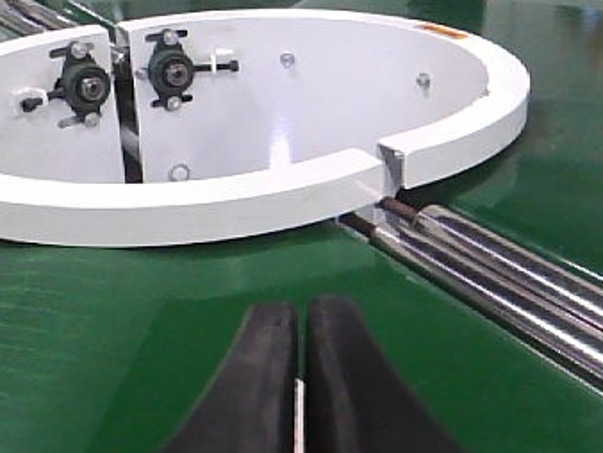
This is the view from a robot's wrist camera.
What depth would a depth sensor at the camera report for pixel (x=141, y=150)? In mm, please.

1155 millimetres, roughly.

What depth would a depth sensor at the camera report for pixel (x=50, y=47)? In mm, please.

1030 millimetres, roughly.

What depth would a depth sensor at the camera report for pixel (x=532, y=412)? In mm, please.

474 millimetres, roughly.

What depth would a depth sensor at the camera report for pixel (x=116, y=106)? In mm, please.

1109 millimetres, roughly.

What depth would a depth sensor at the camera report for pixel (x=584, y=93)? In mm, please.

947 millimetres, roughly.

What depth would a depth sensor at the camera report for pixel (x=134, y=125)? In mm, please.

1144 millimetres, roughly.

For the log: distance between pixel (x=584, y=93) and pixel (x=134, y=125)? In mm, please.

Close to 557 millimetres.

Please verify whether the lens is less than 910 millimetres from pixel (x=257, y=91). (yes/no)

no

